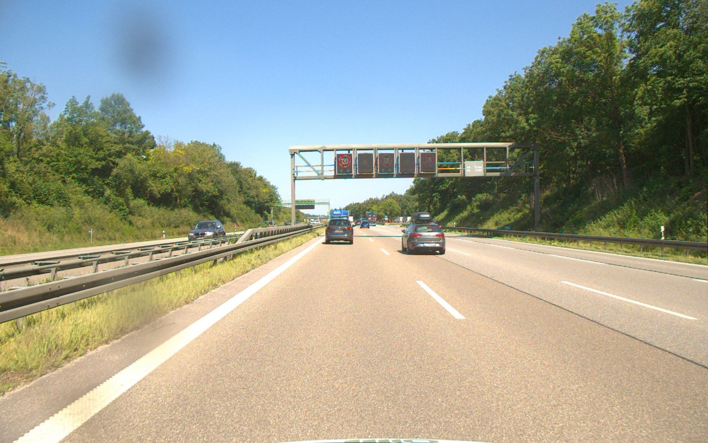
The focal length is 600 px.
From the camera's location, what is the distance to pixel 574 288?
13.4 meters

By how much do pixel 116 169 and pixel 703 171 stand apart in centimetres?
6613

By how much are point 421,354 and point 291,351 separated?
1.51 meters

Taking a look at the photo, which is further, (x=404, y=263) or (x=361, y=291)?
(x=404, y=263)

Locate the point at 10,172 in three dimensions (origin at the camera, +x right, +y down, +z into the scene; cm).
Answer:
(-2935, -361, 5001)

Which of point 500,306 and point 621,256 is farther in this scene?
point 621,256

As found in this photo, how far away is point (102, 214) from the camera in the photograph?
6936cm

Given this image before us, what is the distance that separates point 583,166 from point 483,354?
5398cm

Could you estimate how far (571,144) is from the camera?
2125 inches

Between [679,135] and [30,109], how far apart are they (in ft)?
198

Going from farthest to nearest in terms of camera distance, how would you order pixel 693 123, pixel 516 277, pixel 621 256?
pixel 693 123
pixel 621 256
pixel 516 277

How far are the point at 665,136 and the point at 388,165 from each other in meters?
22.4

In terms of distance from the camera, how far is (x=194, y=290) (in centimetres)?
1145

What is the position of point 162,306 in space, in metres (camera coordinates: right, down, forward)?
(-3.17, 1.36, 9.54)

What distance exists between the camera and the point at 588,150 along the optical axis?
53302mm

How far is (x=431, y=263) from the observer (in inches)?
824

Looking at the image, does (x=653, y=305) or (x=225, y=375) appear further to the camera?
(x=653, y=305)

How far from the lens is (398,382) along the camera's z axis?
573 centimetres

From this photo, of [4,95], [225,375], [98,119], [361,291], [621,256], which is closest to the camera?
[225,375]

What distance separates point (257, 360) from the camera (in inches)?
256

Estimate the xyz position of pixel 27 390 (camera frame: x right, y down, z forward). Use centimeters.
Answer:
(-297, 147, 533)

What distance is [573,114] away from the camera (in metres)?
50.0

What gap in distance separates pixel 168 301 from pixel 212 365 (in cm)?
416
